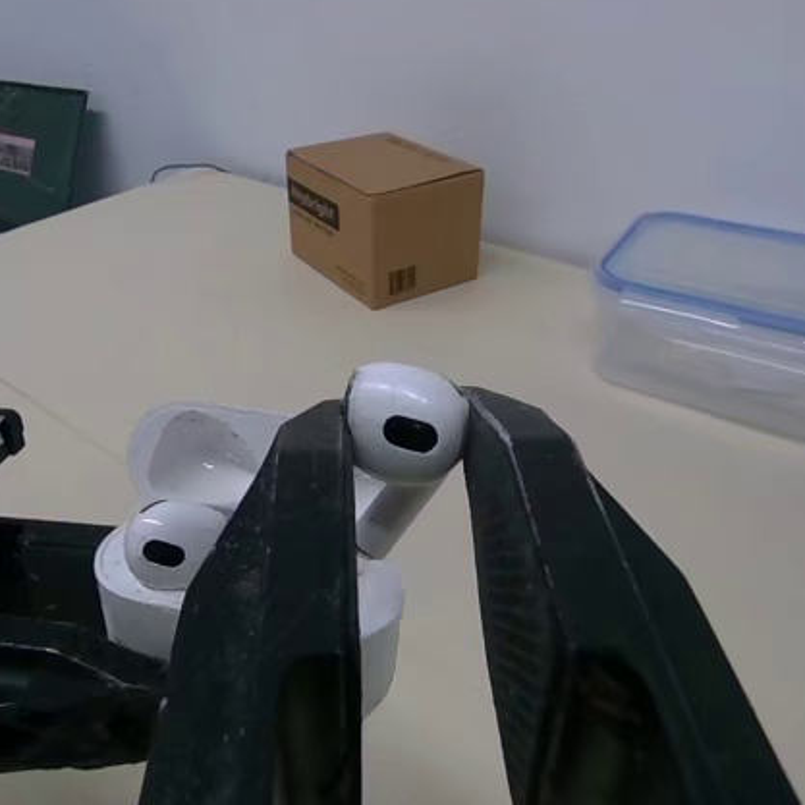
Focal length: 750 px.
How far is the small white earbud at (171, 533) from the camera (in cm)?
11.5
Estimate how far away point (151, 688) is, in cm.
11.3
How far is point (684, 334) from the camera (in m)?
0.431
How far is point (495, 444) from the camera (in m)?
0.084
